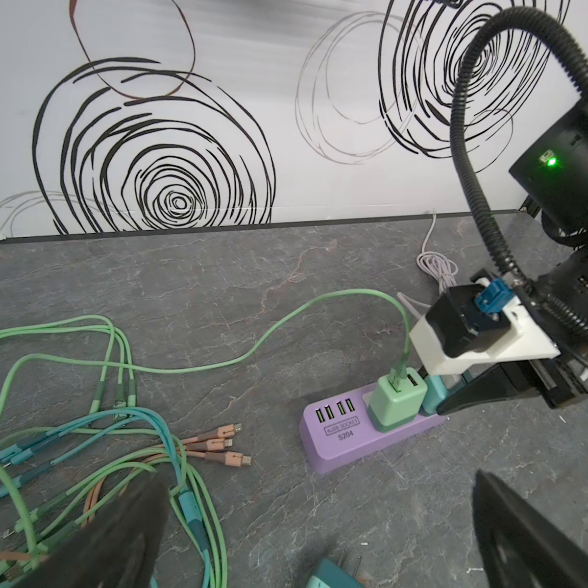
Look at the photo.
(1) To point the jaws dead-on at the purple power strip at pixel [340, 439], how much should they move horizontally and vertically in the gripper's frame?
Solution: Go 0.8 inches to the right and 5.7 inches down.
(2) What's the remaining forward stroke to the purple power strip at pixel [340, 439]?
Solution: Roughly 5.7 inches ahead of the tips.
